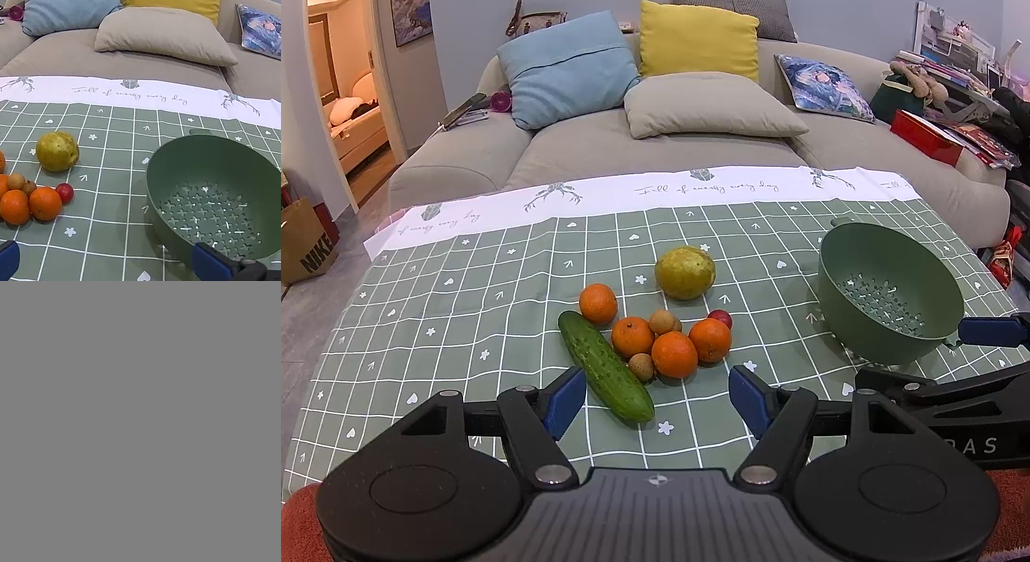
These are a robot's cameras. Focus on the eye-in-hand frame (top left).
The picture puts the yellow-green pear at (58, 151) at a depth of 373 millimetres.
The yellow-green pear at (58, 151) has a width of 65 millimetres.
